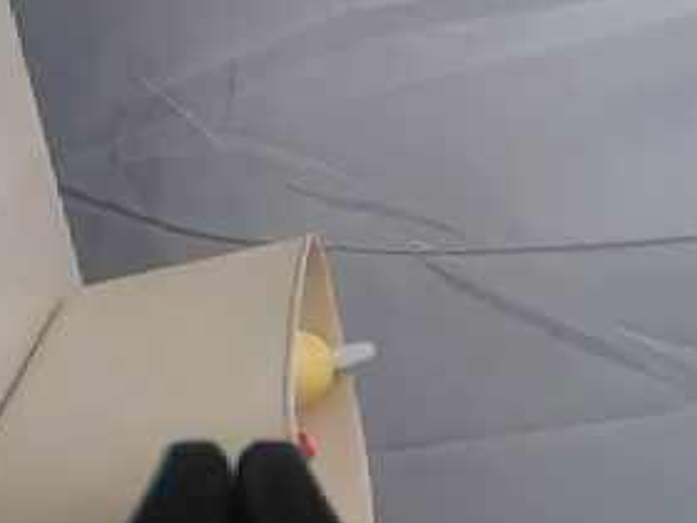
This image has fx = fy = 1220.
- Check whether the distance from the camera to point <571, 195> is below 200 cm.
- Yes
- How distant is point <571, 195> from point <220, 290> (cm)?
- 29.9 cm
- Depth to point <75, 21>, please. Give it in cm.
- 82.0 cm
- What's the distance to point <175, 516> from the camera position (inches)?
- 3.9 in
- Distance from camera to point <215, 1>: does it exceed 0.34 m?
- Yes
